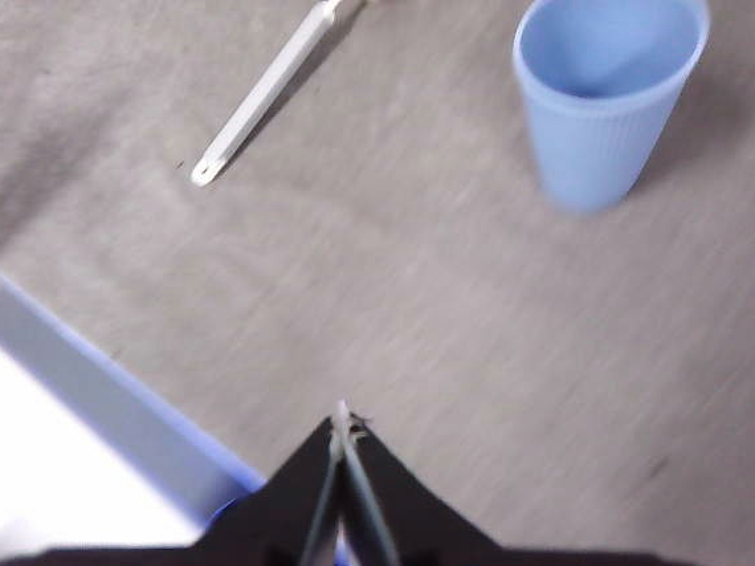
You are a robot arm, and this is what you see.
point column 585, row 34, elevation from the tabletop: 3.8 inches
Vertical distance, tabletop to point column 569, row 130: 3.6 inches
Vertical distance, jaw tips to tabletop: 8.6 inches
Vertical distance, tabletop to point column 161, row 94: 0.0 inches
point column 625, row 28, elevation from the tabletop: 3.9 inches
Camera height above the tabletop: 13.7 inches
